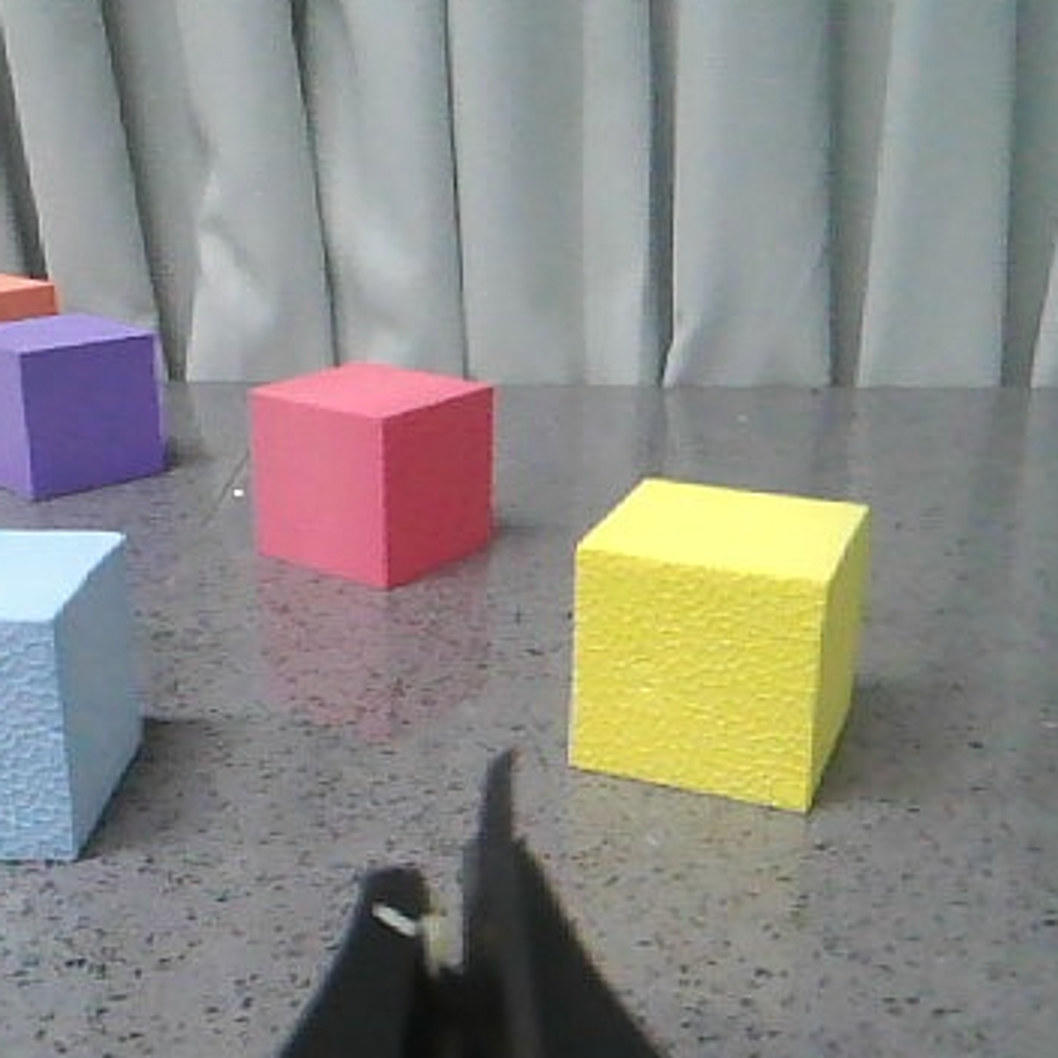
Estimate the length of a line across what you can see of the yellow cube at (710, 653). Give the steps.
Real span ≈ 8.2 cm
Edges: (693, 792), (732, 488)
Span in pixels = √((732 − 693)² + (792 − 488)²) = 306 px
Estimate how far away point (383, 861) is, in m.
0.334
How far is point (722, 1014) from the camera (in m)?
0.280
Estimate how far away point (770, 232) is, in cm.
74.1
